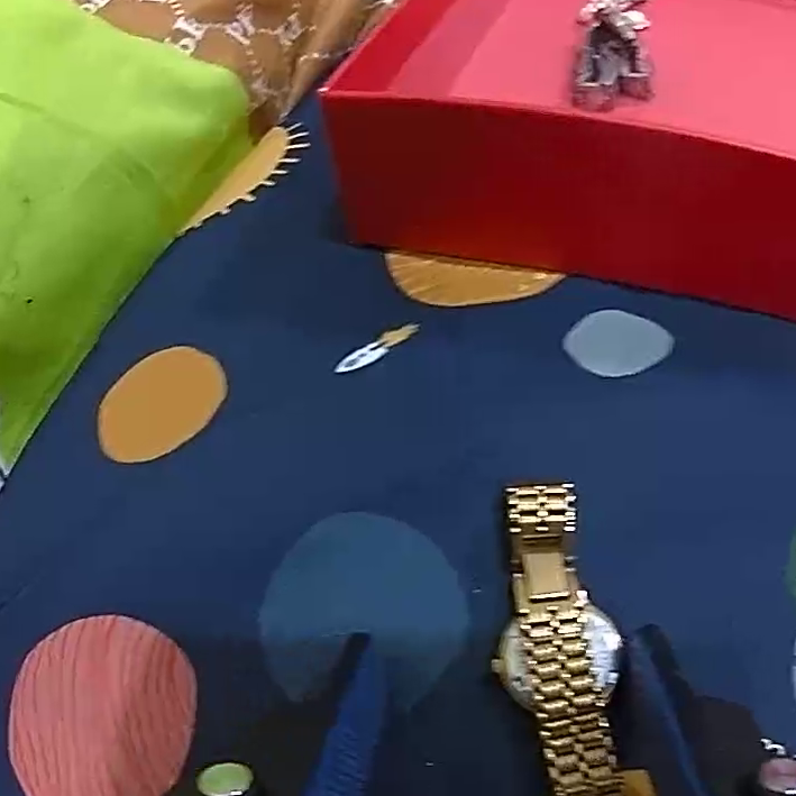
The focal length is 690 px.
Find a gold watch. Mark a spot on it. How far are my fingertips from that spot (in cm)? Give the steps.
Where the fingertips would meet: at (499, 649), depth ≈ 13.1 cm
Gold watch: at (559, 648), depth ≈ 11.4 cm
Forward = object depth - fingertip depth = 11.4 - 13.1 = -1.7 cm
Right of the fingertips ≈ 1.0 cm
Down from the fingertips ≈ -0.5 cm
Distance = √(forward² + right² + down²) = √((-1.7)² + 1.0² + (-0.5)²) = 2.0 cm
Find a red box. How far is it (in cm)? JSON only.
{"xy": [759, 186], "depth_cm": 12.9}
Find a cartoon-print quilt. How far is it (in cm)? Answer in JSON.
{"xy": [273, 465], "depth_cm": 14.5}
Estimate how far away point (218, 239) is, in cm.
18.4
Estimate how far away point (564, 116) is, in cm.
12.7
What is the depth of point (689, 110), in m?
0.209
